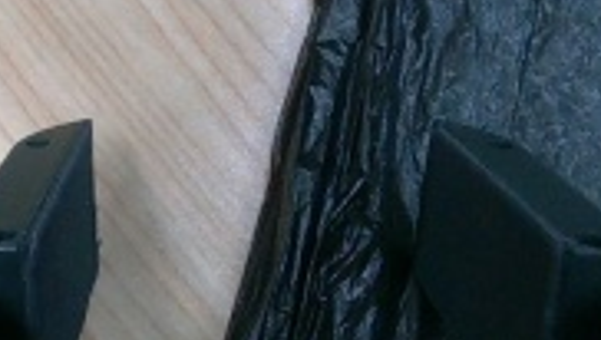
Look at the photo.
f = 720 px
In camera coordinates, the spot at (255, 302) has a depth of 10 cm.
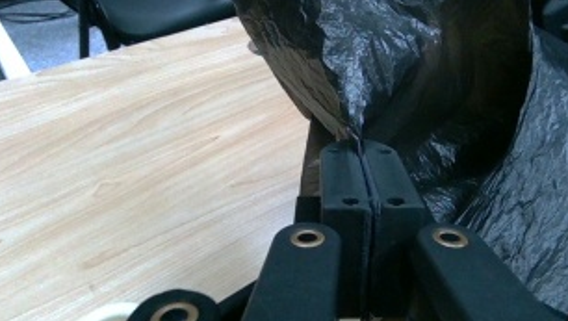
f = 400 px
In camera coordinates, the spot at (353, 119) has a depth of 11 cm.
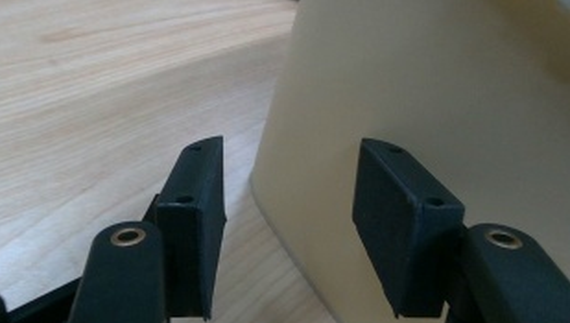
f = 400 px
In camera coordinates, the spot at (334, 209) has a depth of 14 cm.
